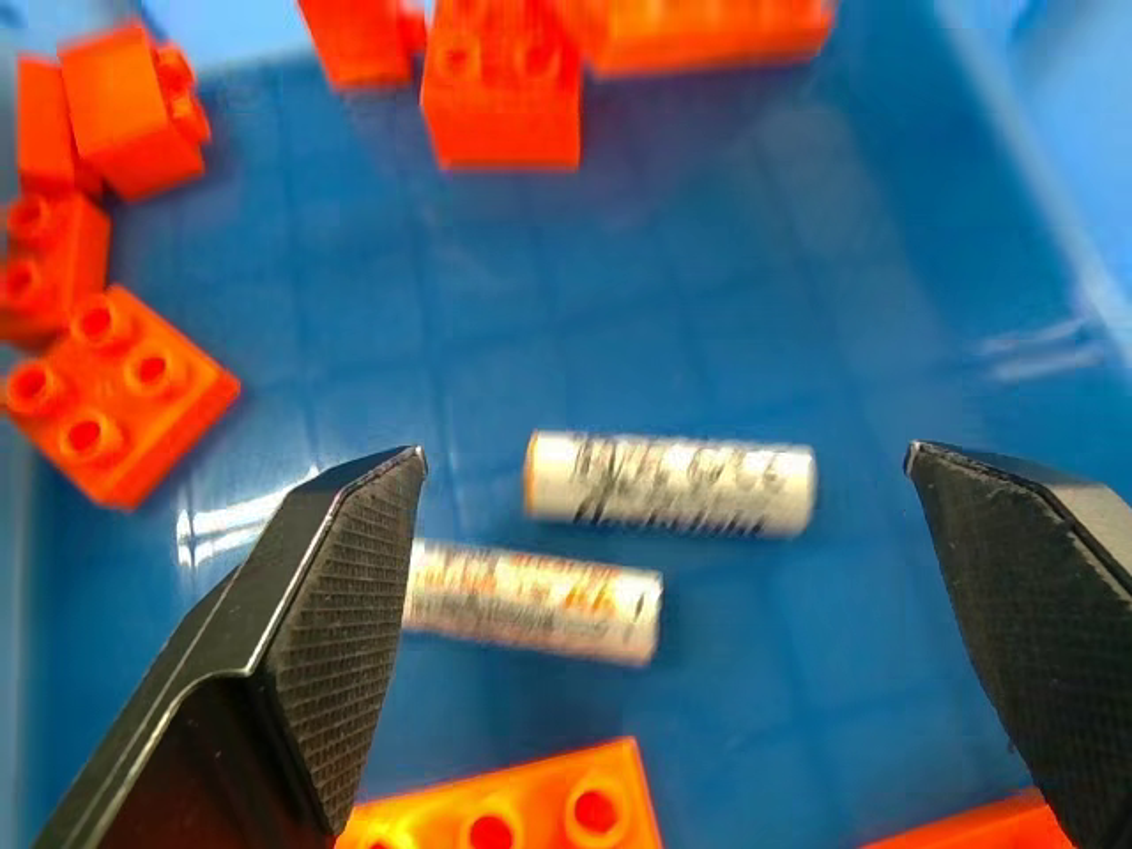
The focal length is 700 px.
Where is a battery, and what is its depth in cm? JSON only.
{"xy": [678, 485], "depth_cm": 11.8}
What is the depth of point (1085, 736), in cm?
6.6
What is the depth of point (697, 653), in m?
0.11
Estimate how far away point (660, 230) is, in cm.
14.6
